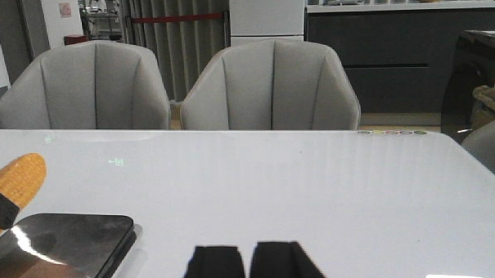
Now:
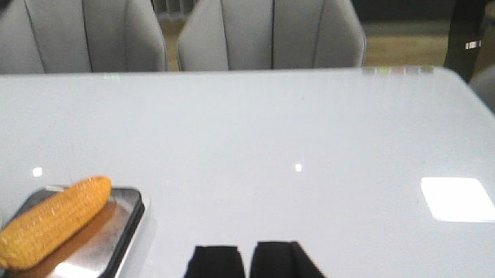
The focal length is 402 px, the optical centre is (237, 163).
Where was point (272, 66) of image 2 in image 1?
[271, 129]
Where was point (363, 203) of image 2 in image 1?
[362, 242]
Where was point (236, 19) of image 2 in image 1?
[238, 87]
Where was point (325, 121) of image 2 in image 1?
[322, 170]
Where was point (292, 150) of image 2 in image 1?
[289, 193]
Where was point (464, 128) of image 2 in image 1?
[461, 180]
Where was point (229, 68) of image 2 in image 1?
[229, 129]
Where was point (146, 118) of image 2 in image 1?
[145, 164]
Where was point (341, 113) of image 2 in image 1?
[338, 164]
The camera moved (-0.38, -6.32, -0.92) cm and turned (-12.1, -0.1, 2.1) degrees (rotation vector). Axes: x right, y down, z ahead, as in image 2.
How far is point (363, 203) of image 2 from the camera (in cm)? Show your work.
In image 1: (362, 242)
Lens distortion: small
With the camera's turn undone = (362, 242) rotated by (12.1, 0.1, -2.1) degrees = (362, 152)
Shift in y = 152 - 203 = -51 px
Pixels from centre = 152 - 163 = -11 px
Depth = (focal length · move down - pixels from centre · move ahead) / shift = (402 · (-6.32) - (-11) · (-0.92)) / (-51) = (-2540.64 - 10.12) / (-51) = -2550.76 / (-51) = 50.0 cm
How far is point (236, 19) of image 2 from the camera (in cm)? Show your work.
In image 1: (238, 87)
Lens distortion: small
With the camera's turn undone = (238, 87) rotated by (12.1, 0.1, -2.1) degrees = (234, -6)
Shift in y = -6 - 19 = -25 px
Pixels from centre = -6 - 163 = -169 px
Depth = (focal length · move down - pixels from centre · move ahead) / shift = (402 · (-6.32) - (-169) · (-0.92)) / (-25) = (-2540.64 - 155.48) / (-25) = -2696.12 / (-25) = 107.8 cm
